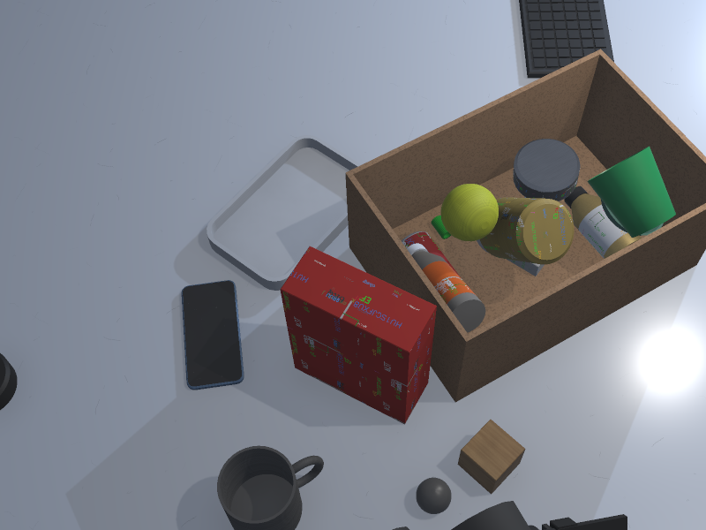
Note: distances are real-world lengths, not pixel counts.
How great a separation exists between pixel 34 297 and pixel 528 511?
0.685 m

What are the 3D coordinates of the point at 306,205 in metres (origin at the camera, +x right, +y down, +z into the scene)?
(-0.064, -0.082, 1.302)

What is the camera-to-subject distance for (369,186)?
3.816 ft

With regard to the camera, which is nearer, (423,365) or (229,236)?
(423,365)

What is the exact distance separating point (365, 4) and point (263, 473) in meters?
0.778

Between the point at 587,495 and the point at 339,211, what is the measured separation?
49.3 cm

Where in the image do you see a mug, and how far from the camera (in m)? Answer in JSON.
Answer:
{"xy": [264, 488], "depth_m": 1.100}

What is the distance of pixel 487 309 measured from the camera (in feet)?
3.980

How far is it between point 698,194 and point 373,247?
0.405m

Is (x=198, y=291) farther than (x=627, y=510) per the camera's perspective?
Yes

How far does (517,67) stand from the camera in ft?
4.673

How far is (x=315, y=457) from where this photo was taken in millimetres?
1045

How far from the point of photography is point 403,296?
99.7 centimetres

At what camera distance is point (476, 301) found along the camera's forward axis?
3.500ft

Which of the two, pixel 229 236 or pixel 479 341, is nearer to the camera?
pixel 479 341

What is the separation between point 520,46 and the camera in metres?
1.446

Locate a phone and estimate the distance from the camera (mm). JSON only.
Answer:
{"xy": [212, 335], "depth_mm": 1198}

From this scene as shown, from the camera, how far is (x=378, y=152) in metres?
1.350

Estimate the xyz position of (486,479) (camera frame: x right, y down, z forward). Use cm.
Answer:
(15.2, 24.3, 106.9)
